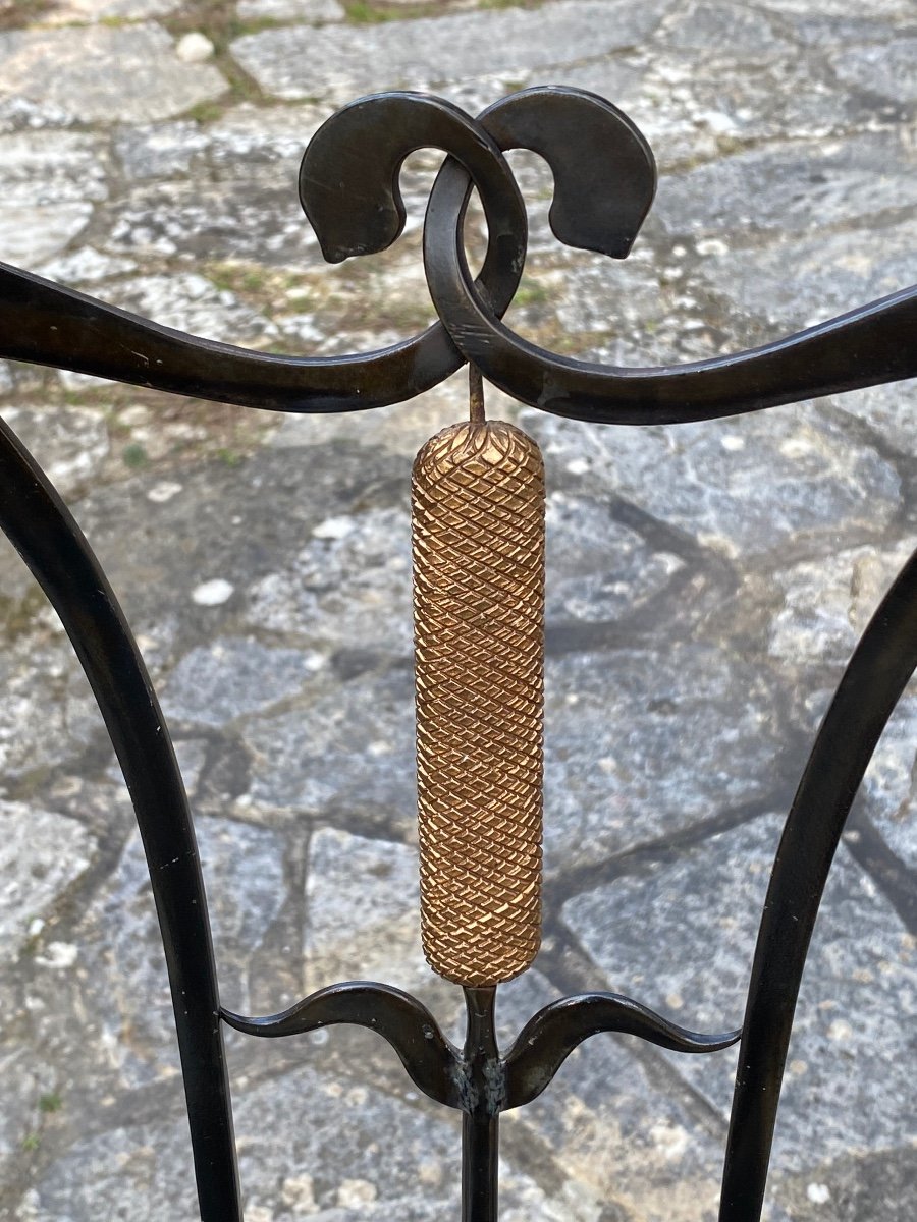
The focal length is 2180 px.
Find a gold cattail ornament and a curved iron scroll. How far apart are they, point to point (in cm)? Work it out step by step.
Gold cattail ornament: at (479, 692), depth ~ 58.8 cm
Curved iron scroll: at (463, 1068), depth ~ 65.9 cm
Gap across the image ~ 11.6 cm
Depth gap = 65.9 - 58.8 = 7.1 cm
Distance = sqrt(gap across the image**2 + depth gap**2) = sqrt(11.6**2 + 7.1**2) = 13.6 cm
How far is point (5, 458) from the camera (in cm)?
57.0
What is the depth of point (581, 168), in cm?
52.8
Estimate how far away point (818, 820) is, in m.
0.612
